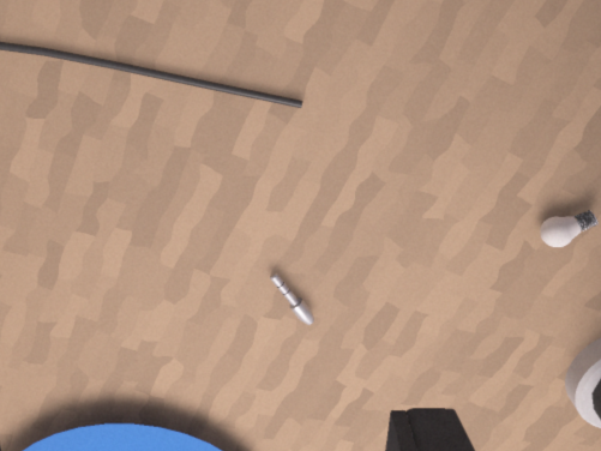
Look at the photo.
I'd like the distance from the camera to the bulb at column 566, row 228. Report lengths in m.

0.417 metres

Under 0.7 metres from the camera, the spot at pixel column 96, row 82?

Yes

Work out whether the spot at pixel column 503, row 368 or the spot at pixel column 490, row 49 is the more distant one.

The spot at pixel column 503, row 368

